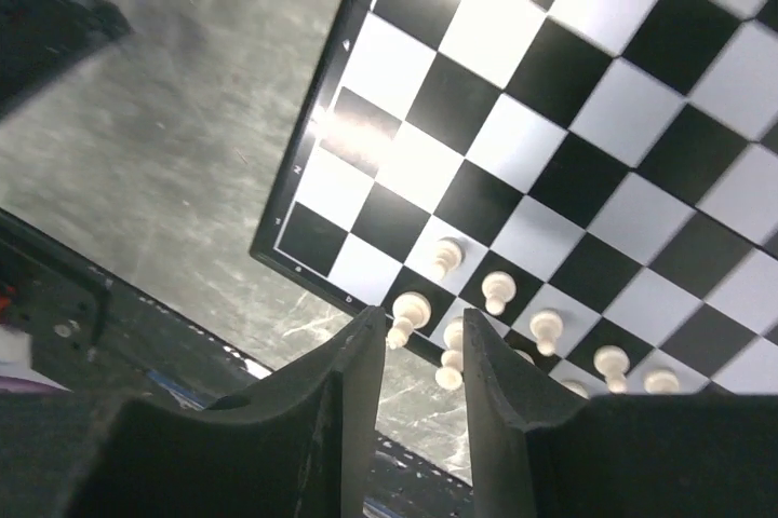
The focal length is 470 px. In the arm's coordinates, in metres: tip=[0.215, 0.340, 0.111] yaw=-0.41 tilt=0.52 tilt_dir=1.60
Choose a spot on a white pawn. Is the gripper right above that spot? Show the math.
White pawn: at (499, 286)
Going straight down, the gripper lands at: (469, 230)
Error right in the image ≈ 0.016 m
Error up in the image ≈ -0.025 m
Image right, in the arm's axes = (cos(yaw), sin(yaw)) = (cos(-0.41), sin(-0.41)) = (0.917, -0.399)
Image up, in the arm's axes = (-sin(yaw), cos(yaw)) = (0.399, 0.917)
Move = error right × image right + error up × image up = 0.016 × (0.917, -0.399) + (-0.025) × (0.399, 0.917) = (0.005, -0.029) m
Target = tip + move = (0.215, 0.340) + (0.005, -0.029) = (0.220, 0.311) m
Length of the move = √(0.005² + (-0.029)²) = 0.029 m
Lined up (within 0.02 m)? 0.029 ≥ 0.02, so no
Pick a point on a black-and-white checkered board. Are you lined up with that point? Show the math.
Black-and-white checkered board: at (635, 142)
Going straight down, the gripper lands at: (469, 230)
Error right in the image ≈ 0.068 m
Error up in the image ≈ 0.044 m
Image right, in the arm's axes = (cos(yaw), sin(yaw)) = (cos(-0.41), sin(-0.41)) = (0.917, -0.399)
Image up, in the arm's axes = (-sin(yaw), cos(yaw)) = (0.399, 0.917)
Move = error right × image right + error up × image up = 0.068 × (0.917, -0.399) + 0.044 × (0.399, 0.917) = (0.080, 0.013) m
Target = tip + move = (0.215, 0.340) + (0.080, 0.013) = (0.295, 0.353) m
Length of the move = √(0.080² + 0.013²) = 0.081 m
Lined up (within 0.02 m)? 0.081 ≥ 0.02, so no
